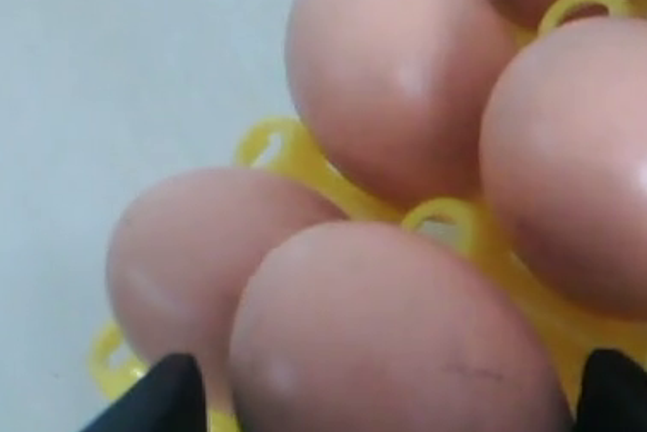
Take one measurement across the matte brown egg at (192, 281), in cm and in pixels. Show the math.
Physical size ≈ 3.7 cm
Opposite edges: (145, 359), (260, 170)
Size in pixels = sqrt((260 - 145)^2 + (359 - 170)^2) = 221 px
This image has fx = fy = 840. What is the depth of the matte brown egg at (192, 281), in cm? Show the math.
Depth = focal length * physical size / size in pixels = 840 * 3.7 / 221 = 14.1 cm
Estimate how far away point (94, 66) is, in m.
0.306
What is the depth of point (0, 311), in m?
0.259
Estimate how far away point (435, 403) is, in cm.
9.5
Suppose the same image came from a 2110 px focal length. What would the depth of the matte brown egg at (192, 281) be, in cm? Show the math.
Depth = focal length * physical size / size in pixels = 2110 * 3.7 / 221 = 35.3 cm
